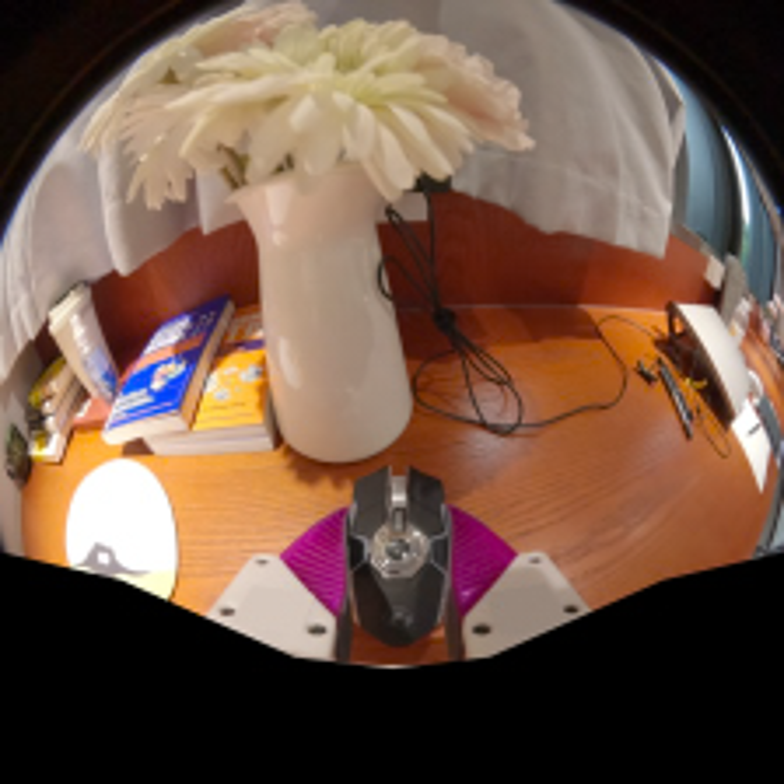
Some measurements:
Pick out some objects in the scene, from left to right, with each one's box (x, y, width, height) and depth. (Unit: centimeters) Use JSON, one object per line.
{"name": "blue book", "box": [102, 298, 132, 146], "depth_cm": 24.5}
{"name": "yellow book", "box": [192, 304, 78, 126], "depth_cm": 26.7}
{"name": "white vase", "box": [231, 164, 182, 298], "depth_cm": 21.3}

